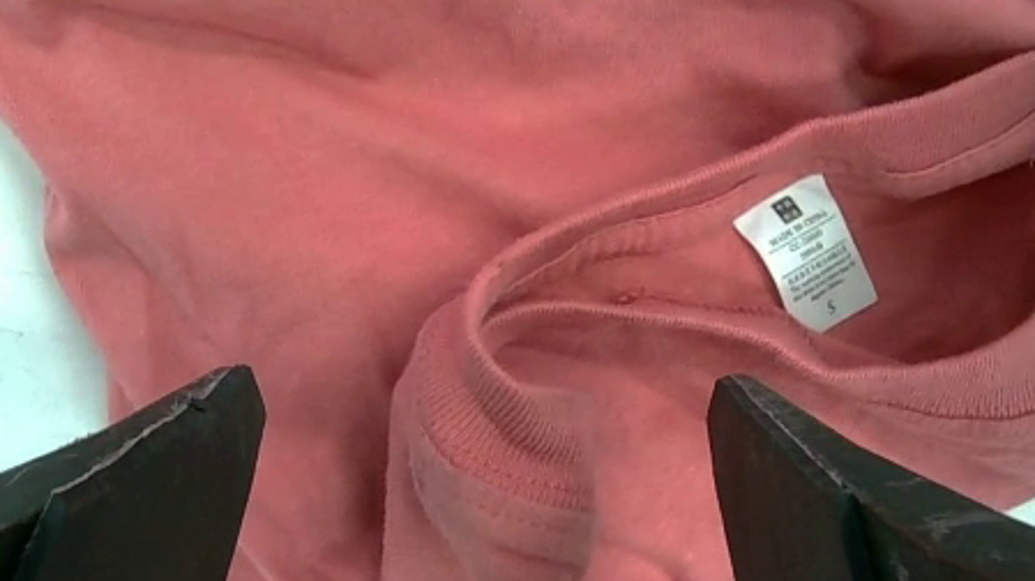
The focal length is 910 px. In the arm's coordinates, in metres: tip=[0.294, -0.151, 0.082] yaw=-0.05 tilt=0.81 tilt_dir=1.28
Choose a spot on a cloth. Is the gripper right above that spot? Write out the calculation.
Cloth: at (404, 51)
Going straight down, the gripper lands at: (479, 390)
Error right in the picture ≈ -0.007 m
Error up in the picture ≈ 0.061 m
Picture right, in the arm's axes = (cos(yaw), sin(yaw)) = (cos(-0.05), sin(-0.05)) = (0.999, -0.050)
Picture up, in the arm's axes = (-sin(yaw), cos(yaw)) = (0.050, 0.999)
Move = error right × picture right + error up × picture up = -0.007 × (0.999, -0.050) + 0.061 × (0.050, 0.999) = (-0.004, 0.061) m
Goal = tip + move = (0.294, -0.151) + (-0.004, 0.061) = (0.290, -0.090) m
Distance to move = √((-0.004)² + 0.061²) = 0.061 m
Lined up (within 0.02 m)? 0.061 ≥ 0.02, so no
